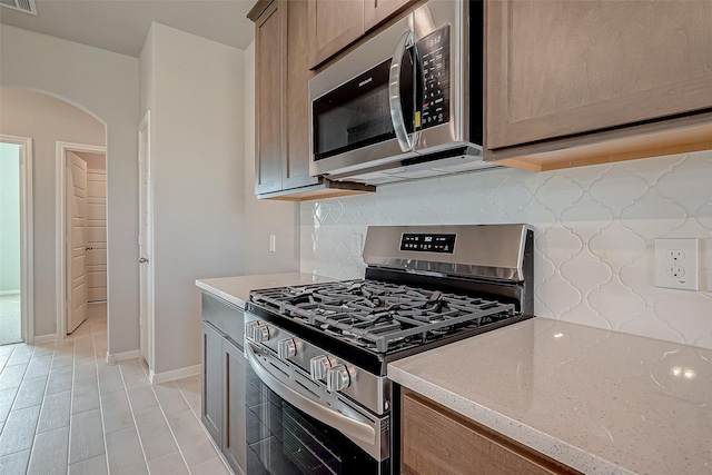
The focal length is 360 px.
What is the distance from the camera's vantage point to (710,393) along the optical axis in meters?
0.64

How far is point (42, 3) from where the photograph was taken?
8.05ft

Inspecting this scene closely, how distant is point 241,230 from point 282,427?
2243mm

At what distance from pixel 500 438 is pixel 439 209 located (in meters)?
0.98

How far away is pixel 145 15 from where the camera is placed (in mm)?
2588

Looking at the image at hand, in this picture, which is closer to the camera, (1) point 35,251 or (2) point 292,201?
(2) point 292,201

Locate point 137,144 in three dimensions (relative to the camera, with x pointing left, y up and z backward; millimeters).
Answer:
(1969, 842, -3260)

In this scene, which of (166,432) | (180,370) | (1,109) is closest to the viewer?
(166,432)

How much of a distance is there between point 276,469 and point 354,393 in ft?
2.14

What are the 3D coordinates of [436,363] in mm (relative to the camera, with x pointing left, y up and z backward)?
(-174, -270, -779)

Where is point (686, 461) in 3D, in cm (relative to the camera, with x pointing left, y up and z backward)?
(-41, -28, -45)

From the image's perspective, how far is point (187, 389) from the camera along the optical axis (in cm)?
266

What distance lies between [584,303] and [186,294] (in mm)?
2730

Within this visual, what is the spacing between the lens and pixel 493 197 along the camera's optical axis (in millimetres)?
1281

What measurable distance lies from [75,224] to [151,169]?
2176mm

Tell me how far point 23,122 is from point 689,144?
4972 mm

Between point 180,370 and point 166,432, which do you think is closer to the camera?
point 166,432

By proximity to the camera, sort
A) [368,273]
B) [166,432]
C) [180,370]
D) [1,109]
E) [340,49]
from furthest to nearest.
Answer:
[1,109], [180,370], [166,432], [368,273], [340,49]

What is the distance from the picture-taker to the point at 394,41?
1141 millimetres

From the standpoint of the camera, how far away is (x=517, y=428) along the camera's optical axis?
55 centimetres

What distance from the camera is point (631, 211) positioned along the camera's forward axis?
966mm

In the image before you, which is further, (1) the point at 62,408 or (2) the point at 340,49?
(1) the point at 62,408

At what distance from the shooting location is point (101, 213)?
590cm
